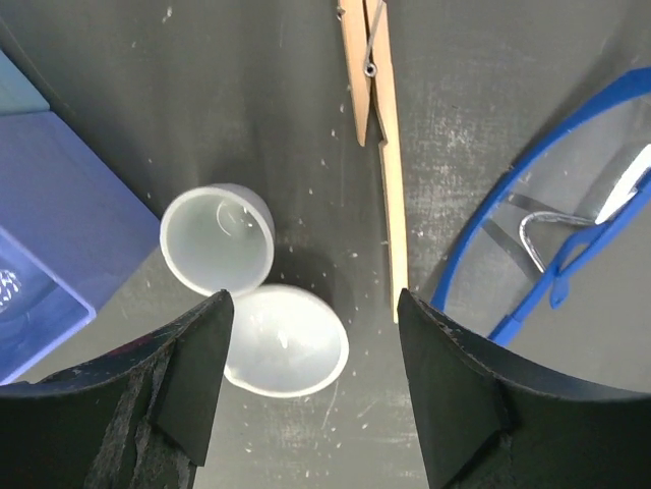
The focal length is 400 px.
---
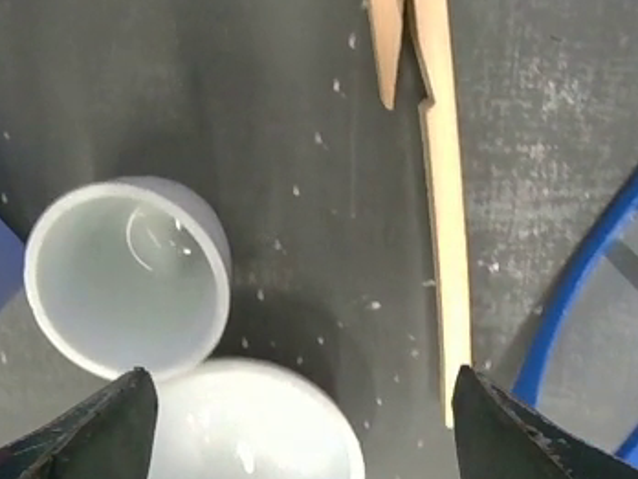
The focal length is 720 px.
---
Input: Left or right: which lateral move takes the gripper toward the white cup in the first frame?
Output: left
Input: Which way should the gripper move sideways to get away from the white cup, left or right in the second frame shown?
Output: right
